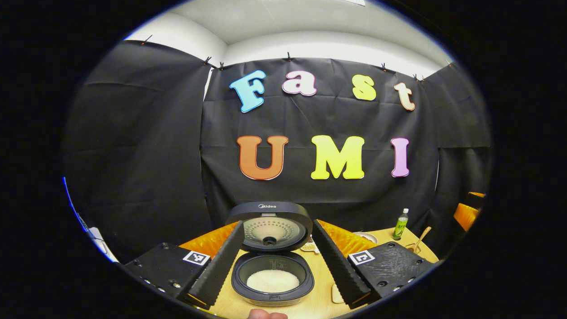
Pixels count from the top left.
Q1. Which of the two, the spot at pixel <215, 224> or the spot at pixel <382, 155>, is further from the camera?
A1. The spot at pixel <215, 224>

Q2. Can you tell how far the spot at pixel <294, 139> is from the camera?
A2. 0.854 m

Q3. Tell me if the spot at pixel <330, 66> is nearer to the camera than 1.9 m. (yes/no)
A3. Yes

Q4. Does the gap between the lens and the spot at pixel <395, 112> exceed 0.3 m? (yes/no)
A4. Yes

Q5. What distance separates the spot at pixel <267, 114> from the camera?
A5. 0.874 m

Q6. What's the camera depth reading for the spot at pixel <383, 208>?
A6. 0.706 m

